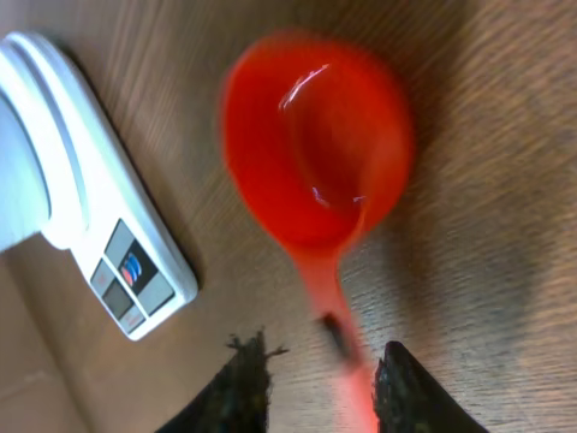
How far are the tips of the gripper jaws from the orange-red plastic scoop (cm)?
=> 7
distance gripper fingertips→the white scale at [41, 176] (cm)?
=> 24
